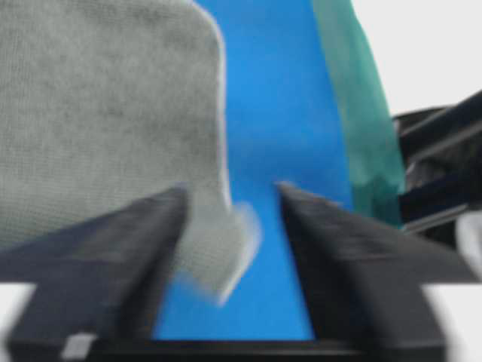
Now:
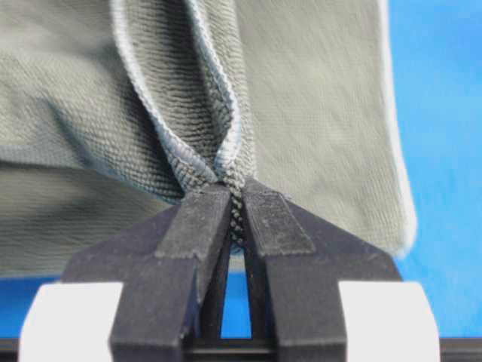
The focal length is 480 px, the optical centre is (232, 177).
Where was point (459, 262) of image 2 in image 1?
out of view
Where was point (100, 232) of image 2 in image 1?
out of view
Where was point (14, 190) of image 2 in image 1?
out of view
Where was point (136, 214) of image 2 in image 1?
out of view
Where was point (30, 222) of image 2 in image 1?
out of view
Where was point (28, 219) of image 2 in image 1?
out of view
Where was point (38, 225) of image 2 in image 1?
out of view
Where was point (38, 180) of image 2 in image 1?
out of view
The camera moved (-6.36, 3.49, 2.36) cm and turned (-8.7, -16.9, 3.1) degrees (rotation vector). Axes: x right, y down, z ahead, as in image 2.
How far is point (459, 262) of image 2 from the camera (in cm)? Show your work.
In image 1: out of view, so can't triangulate
Depth by eye: about 24.0 cm
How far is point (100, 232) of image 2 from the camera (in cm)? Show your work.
In image 1: out of view, so can't triangulate
Depth by eye: about 20.3 cm
